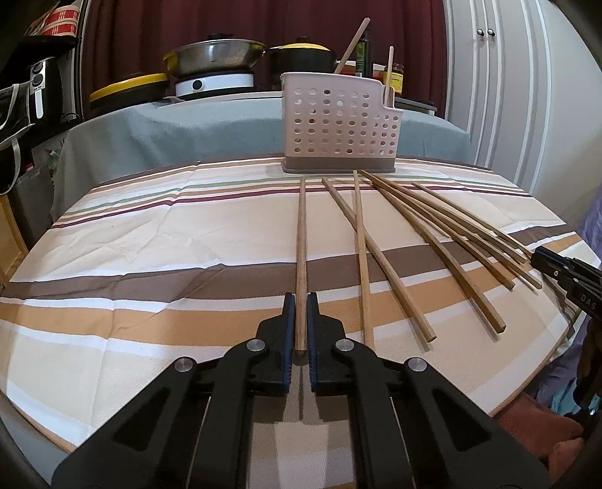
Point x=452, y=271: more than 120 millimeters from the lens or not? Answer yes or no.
Yes.
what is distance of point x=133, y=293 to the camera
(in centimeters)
13.0 centimeters.
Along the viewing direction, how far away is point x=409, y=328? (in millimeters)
117 millimeters.
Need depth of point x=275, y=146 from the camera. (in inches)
20.2 inches.
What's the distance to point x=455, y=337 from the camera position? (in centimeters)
10.9 centimeters.
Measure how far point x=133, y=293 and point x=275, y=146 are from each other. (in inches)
18.5 inches.
